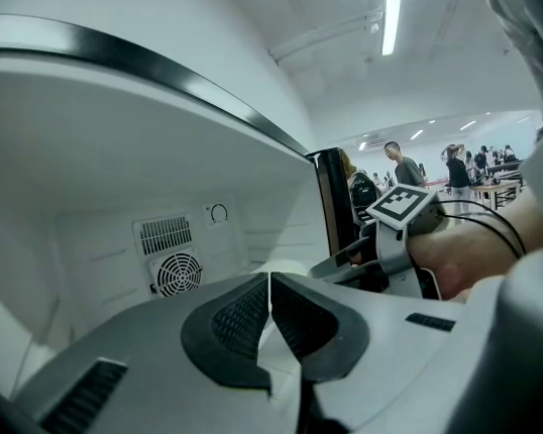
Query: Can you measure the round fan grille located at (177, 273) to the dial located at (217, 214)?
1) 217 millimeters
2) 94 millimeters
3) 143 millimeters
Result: 3)
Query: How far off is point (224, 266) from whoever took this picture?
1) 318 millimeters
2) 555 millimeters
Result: 1)
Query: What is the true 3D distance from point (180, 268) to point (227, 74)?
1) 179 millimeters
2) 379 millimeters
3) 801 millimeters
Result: 3)
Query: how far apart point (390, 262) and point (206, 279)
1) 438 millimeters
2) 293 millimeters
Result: 2)
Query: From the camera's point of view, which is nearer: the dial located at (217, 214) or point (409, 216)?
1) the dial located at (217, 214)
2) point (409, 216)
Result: 2)
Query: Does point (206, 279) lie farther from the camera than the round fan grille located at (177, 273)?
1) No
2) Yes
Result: 2)
